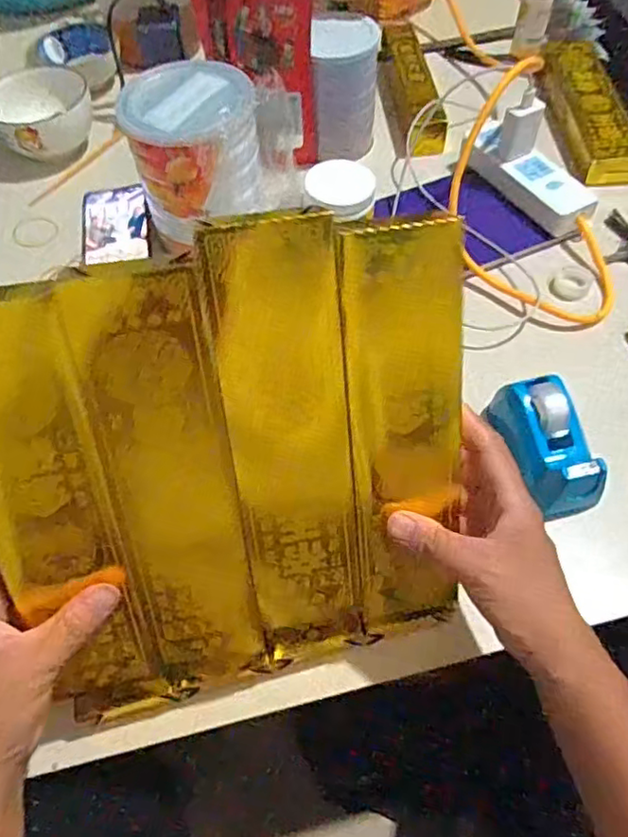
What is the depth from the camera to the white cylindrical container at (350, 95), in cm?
71.4
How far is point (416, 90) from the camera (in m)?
0.769
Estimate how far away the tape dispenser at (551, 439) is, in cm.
50.0
